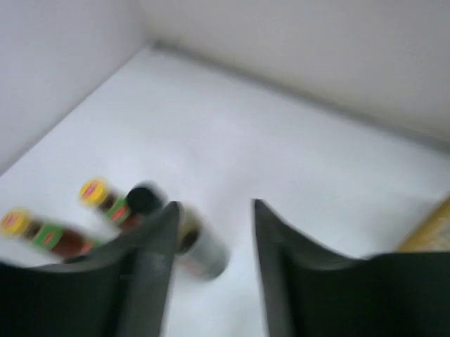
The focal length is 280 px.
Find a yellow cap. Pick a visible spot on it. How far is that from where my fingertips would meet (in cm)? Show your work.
Where the fingertips would meet: at (216, 206), depth ≈ 14.9 cm
Yellow cap: at (94, 191), depth ≈ 32.9 cm
Forward = object depth - fingertip depth = 32.9 - 14.9 = 18.0 cm
Right of the fingertips ≈ -15.2 cm
Down from the fingertips ≈ 0.6 cm
Straight-line distance = √(forward² + right² + down²) = √(18.0² + (-15.2)² + 0.6²) = 23.6 cm
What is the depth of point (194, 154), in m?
0.562
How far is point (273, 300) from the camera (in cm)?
9.0
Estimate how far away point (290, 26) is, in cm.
48.3
